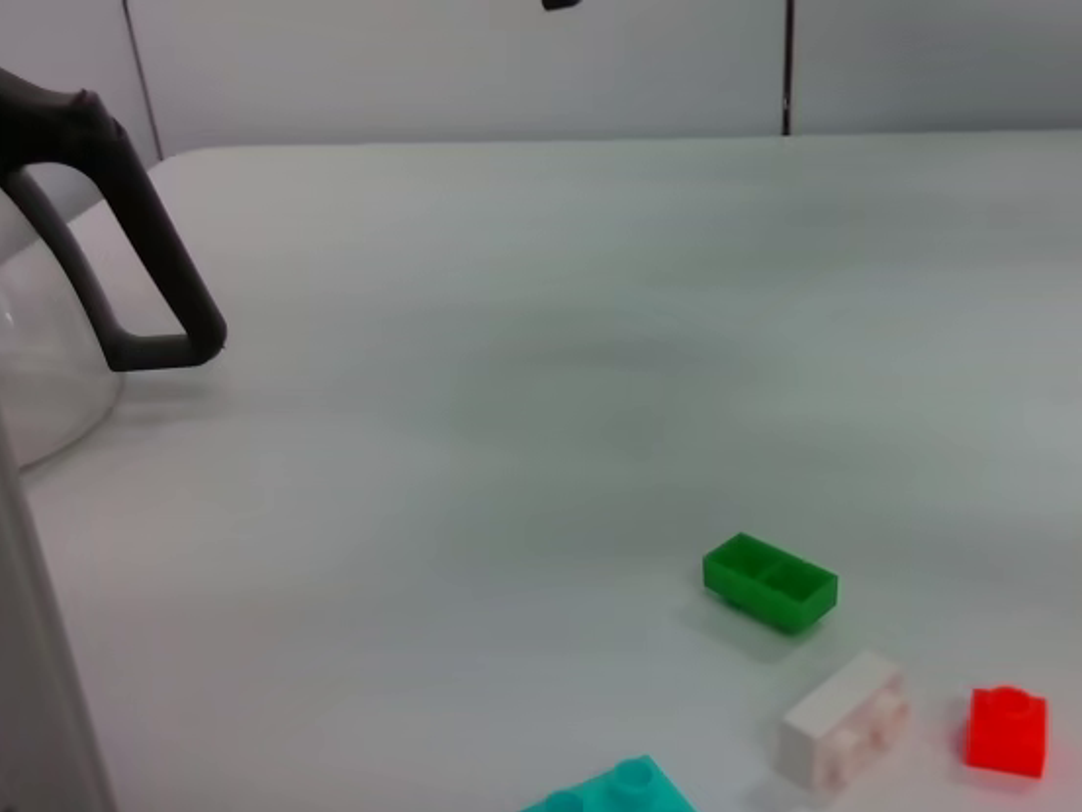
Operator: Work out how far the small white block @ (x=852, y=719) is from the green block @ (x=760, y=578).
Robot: 2.1 inches
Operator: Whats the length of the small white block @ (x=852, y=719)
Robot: 1.3 inches
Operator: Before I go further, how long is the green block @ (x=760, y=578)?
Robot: 1.3 inches
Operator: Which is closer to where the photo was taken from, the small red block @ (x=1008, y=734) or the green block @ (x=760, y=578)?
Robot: the small red block
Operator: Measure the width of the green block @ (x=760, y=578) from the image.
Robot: 0.7 inches
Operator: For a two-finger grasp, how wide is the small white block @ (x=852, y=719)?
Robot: 0.8 inches
